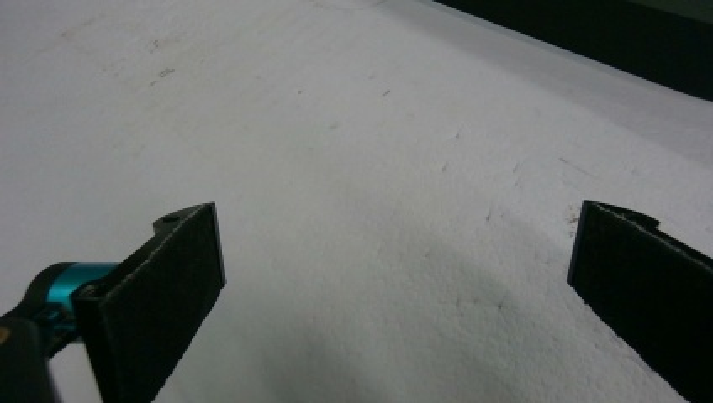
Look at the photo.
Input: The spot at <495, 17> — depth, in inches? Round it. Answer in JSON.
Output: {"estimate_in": 8}
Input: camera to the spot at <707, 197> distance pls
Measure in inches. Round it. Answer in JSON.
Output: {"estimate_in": 5}
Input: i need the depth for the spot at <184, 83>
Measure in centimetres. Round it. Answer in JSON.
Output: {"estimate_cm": 20}
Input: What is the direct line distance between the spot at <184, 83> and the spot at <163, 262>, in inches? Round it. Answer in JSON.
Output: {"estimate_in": 6}
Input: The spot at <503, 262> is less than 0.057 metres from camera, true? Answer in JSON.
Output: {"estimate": false}
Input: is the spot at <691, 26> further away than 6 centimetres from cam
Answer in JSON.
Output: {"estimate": true}
